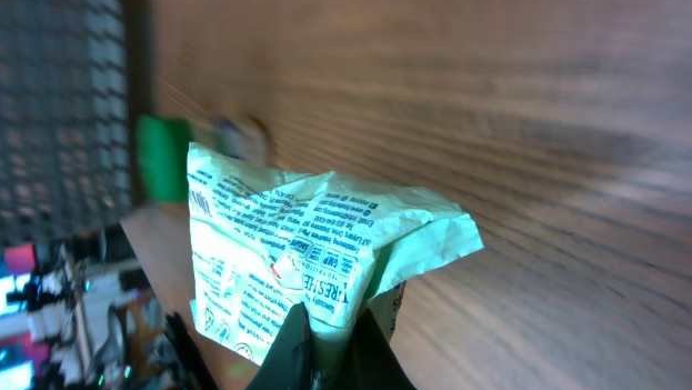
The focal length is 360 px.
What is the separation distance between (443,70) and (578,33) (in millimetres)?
59

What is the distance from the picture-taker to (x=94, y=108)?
1.548ft

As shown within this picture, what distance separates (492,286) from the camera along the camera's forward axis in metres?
0.177

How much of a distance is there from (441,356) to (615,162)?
0.133m

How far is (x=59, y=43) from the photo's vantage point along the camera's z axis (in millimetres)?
422

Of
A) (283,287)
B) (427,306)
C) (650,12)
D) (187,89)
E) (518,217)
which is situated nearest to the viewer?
(283,287)

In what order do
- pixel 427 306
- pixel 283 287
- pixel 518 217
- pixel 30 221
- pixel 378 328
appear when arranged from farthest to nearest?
pixel 30 221, pixel 427 306, pixel 518 217, pixel 283 287, pixel 378 328

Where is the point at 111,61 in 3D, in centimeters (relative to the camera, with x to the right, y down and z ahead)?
(-30.9, -17.6, 46.7)

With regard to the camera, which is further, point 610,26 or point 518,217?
point 518,217

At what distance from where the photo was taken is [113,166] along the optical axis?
0.517m

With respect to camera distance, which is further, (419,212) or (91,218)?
(91,218)

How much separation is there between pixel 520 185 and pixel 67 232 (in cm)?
59.0

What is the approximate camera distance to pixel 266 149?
301mm

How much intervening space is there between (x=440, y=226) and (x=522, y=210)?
8.8cm

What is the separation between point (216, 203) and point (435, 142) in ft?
0.395

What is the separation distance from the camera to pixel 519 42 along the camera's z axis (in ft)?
0.508

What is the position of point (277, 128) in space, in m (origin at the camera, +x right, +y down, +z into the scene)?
(-0.057, -0.055, 0.298)

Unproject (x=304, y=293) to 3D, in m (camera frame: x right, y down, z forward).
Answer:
(-0.010, 0.024, 0.087)

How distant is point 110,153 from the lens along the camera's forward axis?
506 millimetres

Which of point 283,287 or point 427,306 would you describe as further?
point 427,306

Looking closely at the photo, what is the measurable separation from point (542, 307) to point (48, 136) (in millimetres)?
556

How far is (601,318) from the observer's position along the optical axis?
14.5 centimetres

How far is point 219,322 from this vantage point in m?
0.123
